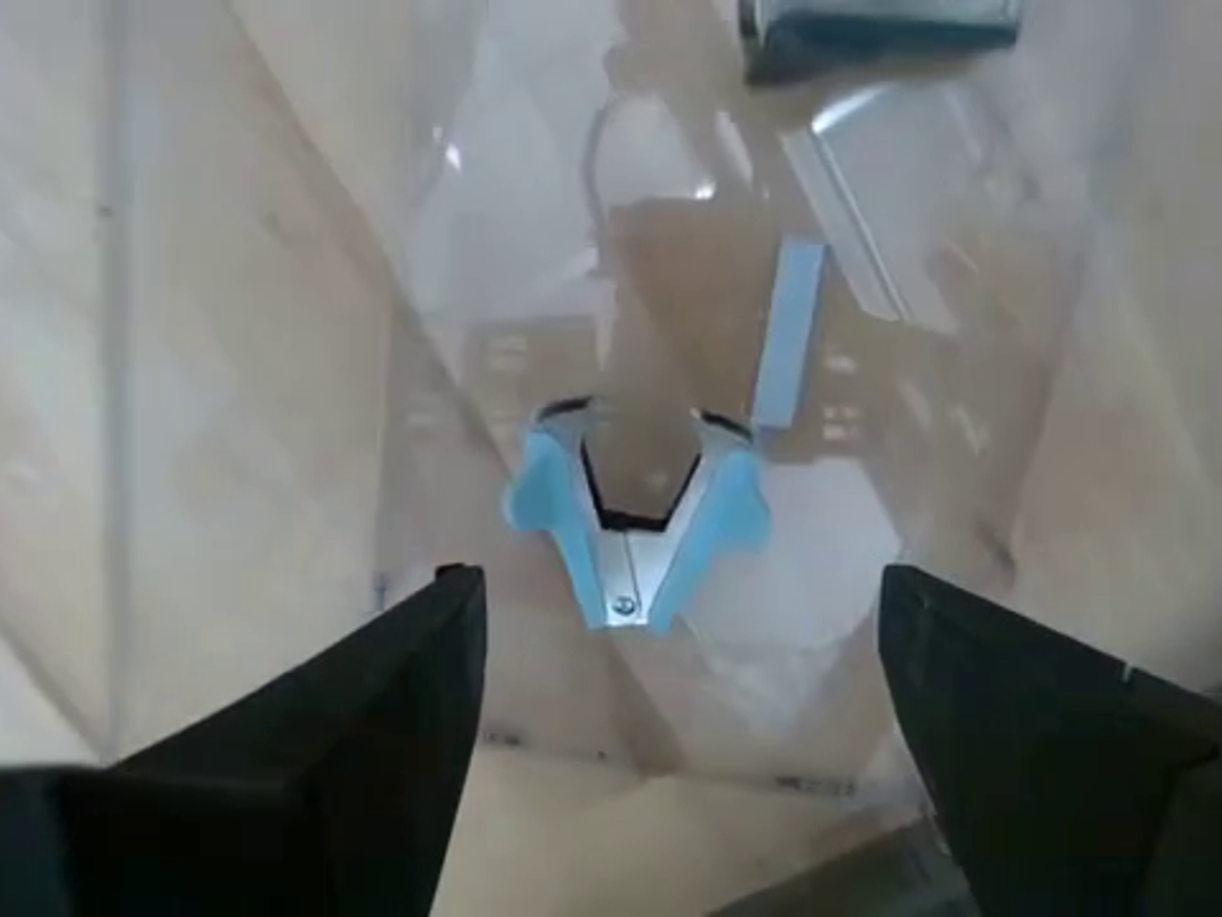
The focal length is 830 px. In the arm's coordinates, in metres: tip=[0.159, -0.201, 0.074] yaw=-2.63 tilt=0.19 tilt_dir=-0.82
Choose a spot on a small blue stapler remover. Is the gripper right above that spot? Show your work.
Small blue stapler remover: pixel (630, 528)
Where the gripper would land: (679, 511)
Error right in the picture ≈ -0.011 m
Error up in the picture ≈ -0.004 m
Picture right, in the arm's axes = (cos(yaw), sin(yaw)) = (cos(-2.63), sin(-2.63)) = (-0.872, -0.490)
Picture up, in the arm's axes = (-sin(yaw), cos(yaw)) = (0.490, -0.872)
Move = error right · picture right + error up · picture up = -0.011 · (-0.872, -0.490) + (-0.004) · (0.490, -0.872) = (0.008, 0.009) m
Goal = tip + move = (0.159, -0.201) + (0.008, 0.009) = (0.167, -0.192) m
Distance to move = √(0.008² + 0.009²) = 0.012 m
Lined up (within 0.02 m)? 0.012 < 0.02, so yes
